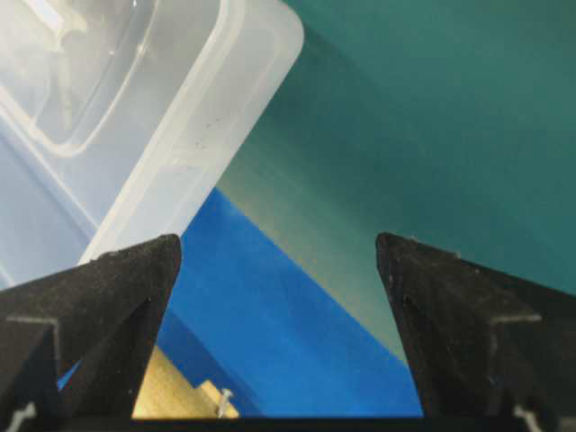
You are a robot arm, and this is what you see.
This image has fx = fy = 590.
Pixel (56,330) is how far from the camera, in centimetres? 8.7 cm
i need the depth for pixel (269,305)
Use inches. 14.3 in
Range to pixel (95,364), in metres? 0.123 m
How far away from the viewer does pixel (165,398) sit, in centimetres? 27.3 cm
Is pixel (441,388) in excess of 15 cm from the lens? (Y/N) N
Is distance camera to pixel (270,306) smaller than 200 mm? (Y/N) N
